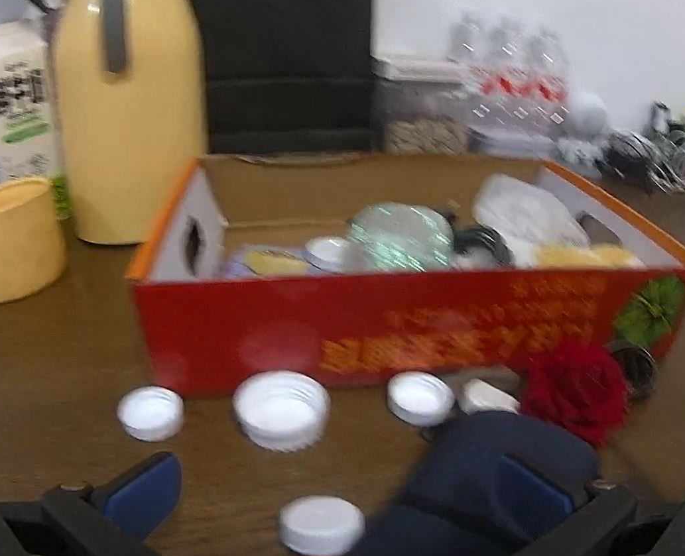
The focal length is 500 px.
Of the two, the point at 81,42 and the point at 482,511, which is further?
the point at 81,42

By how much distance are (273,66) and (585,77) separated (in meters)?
0.52

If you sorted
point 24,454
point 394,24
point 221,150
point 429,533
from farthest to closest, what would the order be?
point 394,24
point 221,150
point 24,454
point 429,533

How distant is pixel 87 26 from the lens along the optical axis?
0.33 m

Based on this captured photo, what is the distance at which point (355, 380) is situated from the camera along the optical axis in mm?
254

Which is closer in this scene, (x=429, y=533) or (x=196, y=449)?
(x=429, y=533)

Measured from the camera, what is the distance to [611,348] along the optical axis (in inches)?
10.27

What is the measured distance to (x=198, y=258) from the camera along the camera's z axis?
324 millimetres

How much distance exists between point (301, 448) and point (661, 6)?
927mm

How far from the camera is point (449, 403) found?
0.771 ft

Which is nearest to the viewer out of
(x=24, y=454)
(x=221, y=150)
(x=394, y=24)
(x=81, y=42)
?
(x=24, y=454)

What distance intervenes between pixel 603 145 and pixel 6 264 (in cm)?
82.1

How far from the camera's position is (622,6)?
0.65 meters

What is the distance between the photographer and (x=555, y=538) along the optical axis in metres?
0.07

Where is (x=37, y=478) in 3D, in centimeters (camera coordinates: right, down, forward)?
(-14.6, 9.1, 18.9)

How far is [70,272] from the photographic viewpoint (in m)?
0.38

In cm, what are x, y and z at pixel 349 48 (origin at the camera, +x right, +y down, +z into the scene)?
(0.8, -25.8, 51.3)

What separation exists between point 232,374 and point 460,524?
0.454 ft

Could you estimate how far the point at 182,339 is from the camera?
0.23 m

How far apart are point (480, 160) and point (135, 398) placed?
0.35 m

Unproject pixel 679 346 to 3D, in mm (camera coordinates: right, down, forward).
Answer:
(244, 43, 296)

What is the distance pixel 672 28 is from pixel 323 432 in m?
0.93

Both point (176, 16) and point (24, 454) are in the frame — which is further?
point (176, 16)
